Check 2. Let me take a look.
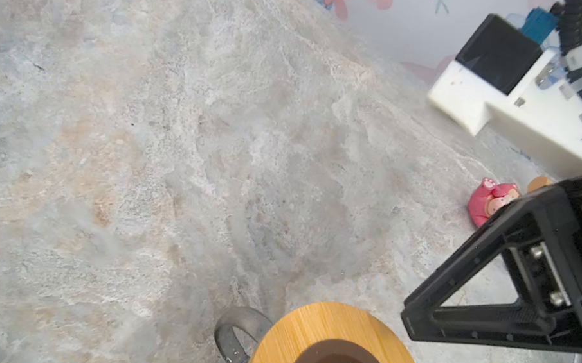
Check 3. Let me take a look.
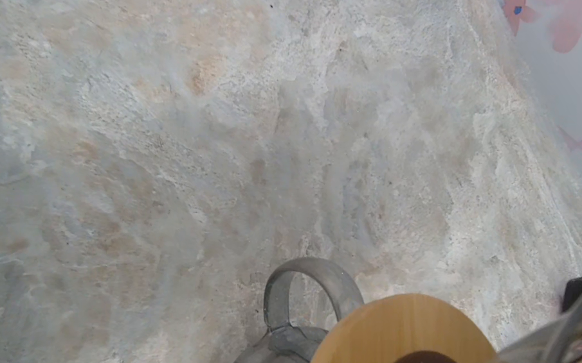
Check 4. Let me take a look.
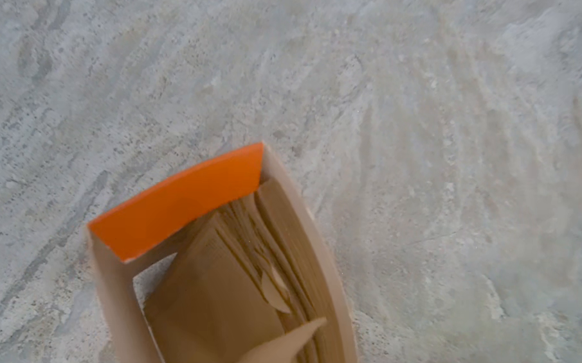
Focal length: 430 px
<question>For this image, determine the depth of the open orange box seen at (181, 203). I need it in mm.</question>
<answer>122</answer>
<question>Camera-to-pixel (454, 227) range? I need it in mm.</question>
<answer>252</answer>
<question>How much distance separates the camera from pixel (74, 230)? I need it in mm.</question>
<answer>224</answer>
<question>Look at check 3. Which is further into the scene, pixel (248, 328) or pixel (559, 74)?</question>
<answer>pixel (559, 74)</answer>
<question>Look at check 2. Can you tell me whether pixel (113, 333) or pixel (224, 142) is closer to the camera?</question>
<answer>pixel (113, 333)</answer>
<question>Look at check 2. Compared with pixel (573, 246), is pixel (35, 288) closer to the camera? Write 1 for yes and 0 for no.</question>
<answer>0</answer>
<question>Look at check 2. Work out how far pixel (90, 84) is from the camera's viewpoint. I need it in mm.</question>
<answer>398</answer>
